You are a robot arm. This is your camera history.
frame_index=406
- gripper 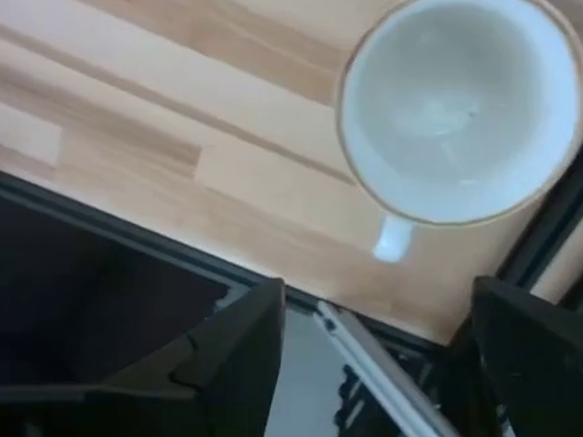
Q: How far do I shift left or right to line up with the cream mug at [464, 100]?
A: 69 millimetres right
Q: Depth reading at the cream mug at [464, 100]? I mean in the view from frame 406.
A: 274 millimetres
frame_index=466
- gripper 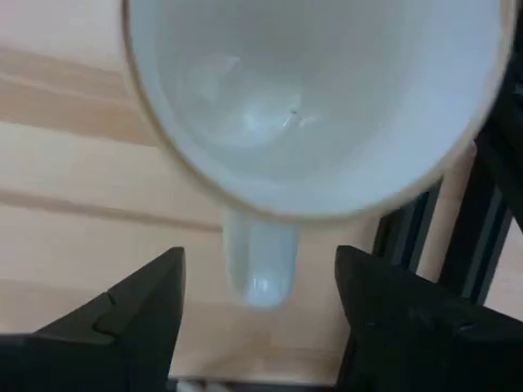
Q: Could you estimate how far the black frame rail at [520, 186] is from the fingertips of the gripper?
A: 115 millimetres
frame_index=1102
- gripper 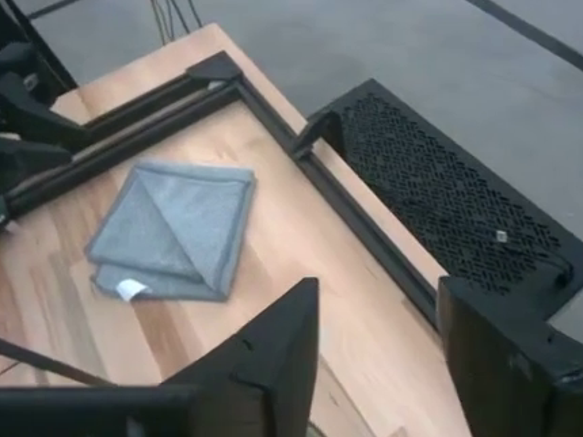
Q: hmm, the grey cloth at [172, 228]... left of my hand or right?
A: left
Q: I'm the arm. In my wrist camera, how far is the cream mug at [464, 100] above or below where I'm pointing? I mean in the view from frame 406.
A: 28 millimetres up
